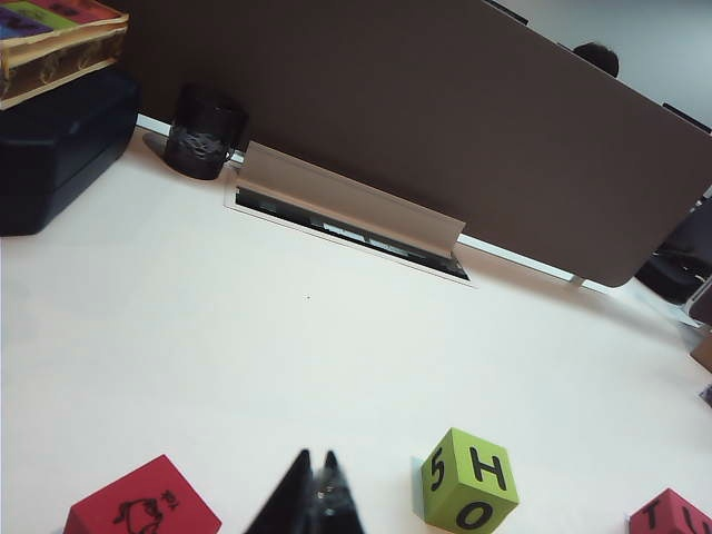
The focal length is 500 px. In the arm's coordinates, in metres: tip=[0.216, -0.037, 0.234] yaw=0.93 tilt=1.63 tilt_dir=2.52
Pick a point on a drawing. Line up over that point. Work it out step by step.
Drawing: pixel (142, 507)
Where the gripper would land: below the picture
Offset right in the picture ≈ -0.038 m
Offset up in the picture ≈ 0.100 m
Picture right, in the arm's axes = (cos(yaw), sin(yaw)) = (cos(0.93), sin(0.93)) = (0.598, 0.802)
Picture up, in the arm's axes = (-sin(yaw), cos(yaw)) = (-0.802, 0.598)
Move = offset right × picture right + offset up × picture up = -0.038 × (0.598, 0.802) + 0.100 × (-0.802, 0.598) = (-0.103, 0.029) m
New position = tip + move = (0.216, -0.037) + (-0.103, 0.029) = (0.113, -0.008) m
Distance to move = √((-0.103)² + 0.029²) = 0.107 m
Lined up before the move (within 0.02 m)? 0.107 ≥ 0.02, so no
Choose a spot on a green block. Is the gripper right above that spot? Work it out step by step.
Green block: pixel (468, 482)
Where the gripper would land: below the picture
Offset right in the picture ≈ 0.158 m
Offset up in the picture ≈ 0.189 m
Picture right, in the arm's axes = (cos(yaw), sin(yaw)) = (cos(0.93), sin(0.93)) = (0.598, 0.802)
Picture up, in the arm's axes = (-sin(yaw), cos(yaw)) = (-0.802, 0.598)
Move = offset right × picture right + offset up × picture up = 0.158 × (0.598, 0.802) + 0.189 × (-0.802, 0.598) = (-0.057, 0.240) m
New position = tip + move = (0.216, -0.037) + (-0.057, 0.240) = (0.159, 0.203) m
Distance to move = √((-0.057)² + 0.240²) = 0.247 m
Lined up (within 0.02 m)? 0.247 ≥ 0.02, so no
